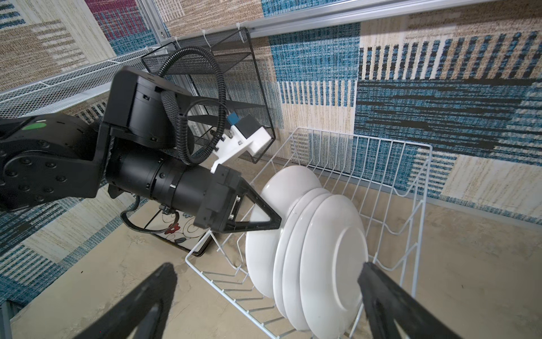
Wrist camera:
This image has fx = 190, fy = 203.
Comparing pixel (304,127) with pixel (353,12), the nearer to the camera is pixel (353,12).
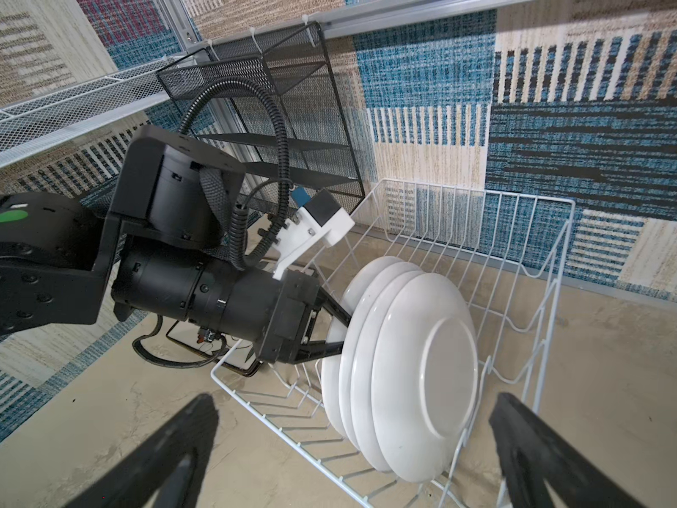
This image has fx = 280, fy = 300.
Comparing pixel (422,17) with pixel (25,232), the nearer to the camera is pixel (25,232).
